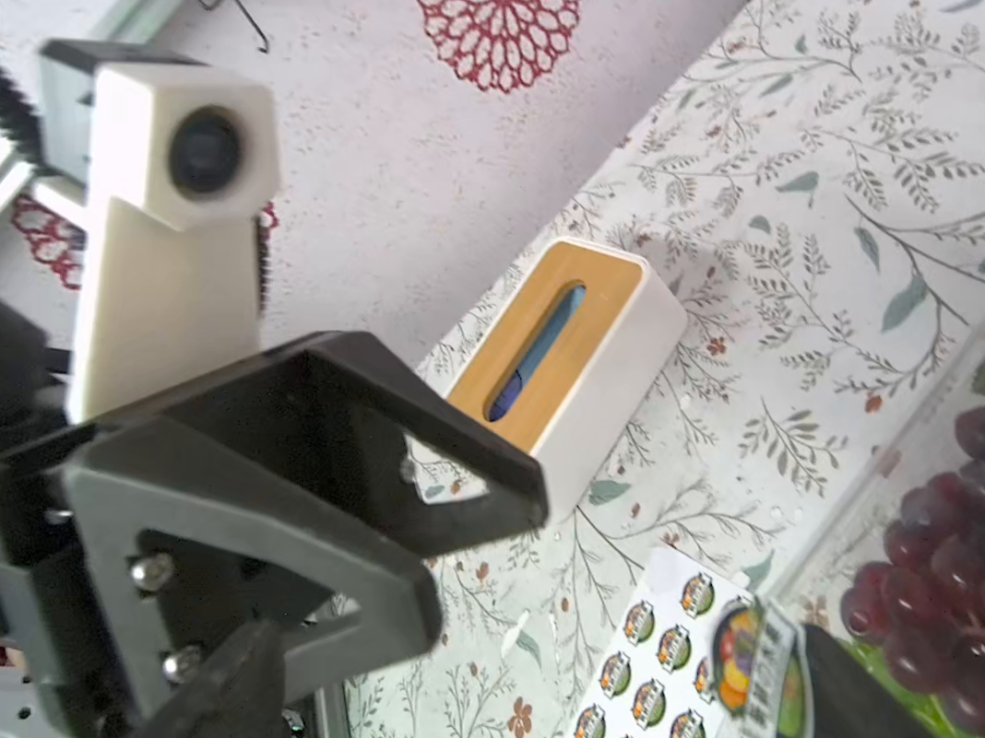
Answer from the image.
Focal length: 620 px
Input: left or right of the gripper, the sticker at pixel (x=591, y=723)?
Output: right
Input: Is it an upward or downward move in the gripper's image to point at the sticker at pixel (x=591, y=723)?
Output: down
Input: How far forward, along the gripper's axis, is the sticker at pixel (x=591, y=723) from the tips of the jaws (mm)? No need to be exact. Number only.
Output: 151
